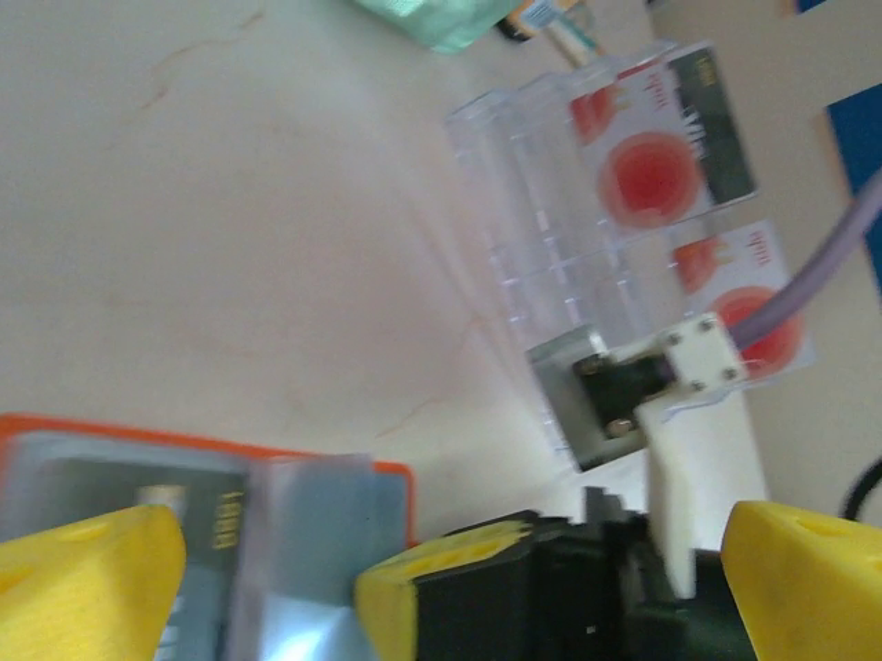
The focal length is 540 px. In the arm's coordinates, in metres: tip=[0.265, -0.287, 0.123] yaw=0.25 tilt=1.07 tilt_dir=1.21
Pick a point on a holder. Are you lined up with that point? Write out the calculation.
Holder: at (207, 455)
Where the gripper would land if lowered straight down: (206, 531)
Error right in the image ≈ 0.000 m
Error up in the image ≈ 0.023 m
Image right, in the arm's axes = (cos(yaw), sin(yaw)) = (cos(0.25), sin(0.25)) = (0.969, 0.247)
Image up, in the arm's axes = (-sin(yaw), cos(yaw)) = (-0.247, 0.969)
Move = error right × image right + error up × image up = 0.000 × (0.969, 0.247) + 0.023 × (-0.247, 0.969) = (-0.006, 0.022) m
Target = tip + move = (0.265, -0.287) + (-0.006, 0.022) = (0.259, -0.265) m
Distance to move = √((-0.006)² + 0.022²) = 0.023 m
Lined up (within 0.02 m)? 0.023 ≥ 0.02, so no
